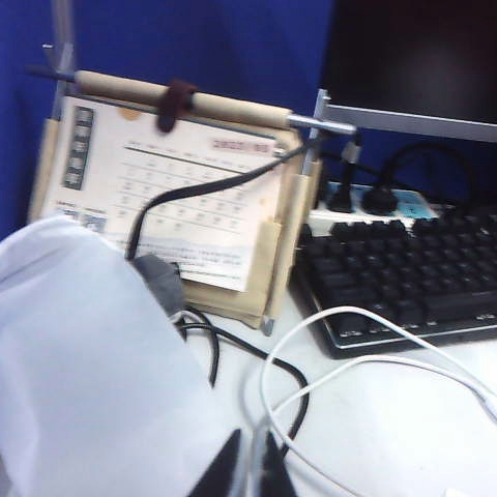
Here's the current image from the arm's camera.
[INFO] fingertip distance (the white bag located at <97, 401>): 15.6 centimetres.
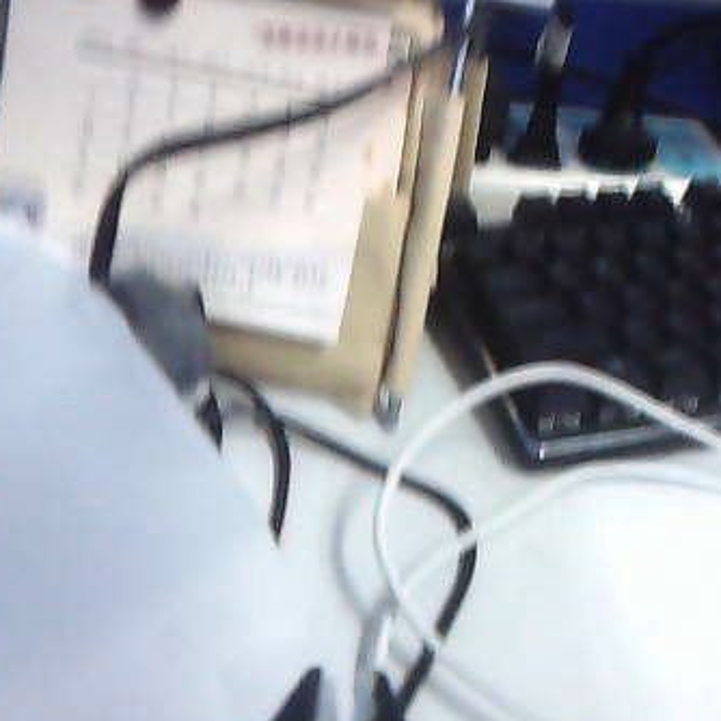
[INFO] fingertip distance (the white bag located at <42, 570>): 15.7 centimetres.
